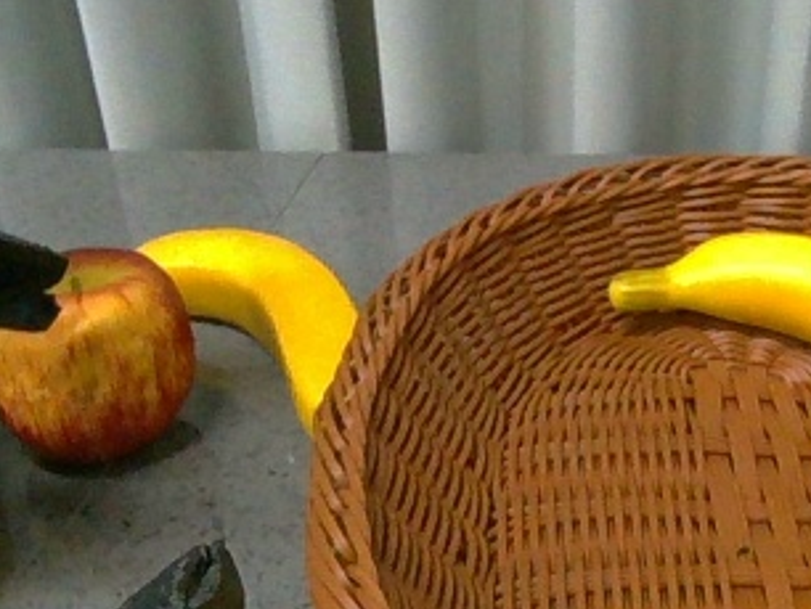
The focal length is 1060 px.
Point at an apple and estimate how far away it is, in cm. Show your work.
Location: (91, 387)
Edge pixels: (14, 432), (176, 288)
Apparent size = sqrt((176 - 14)^2 + (432 - 288)^2) = 217 px
Actual size: about 7.2 cm
Distance from the camera = focal length * actual size / apparent size = 1060 * 7.2 / 217 = 35.2 cm
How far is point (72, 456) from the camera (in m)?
0.359
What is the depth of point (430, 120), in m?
0.646
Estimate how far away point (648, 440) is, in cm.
36.5
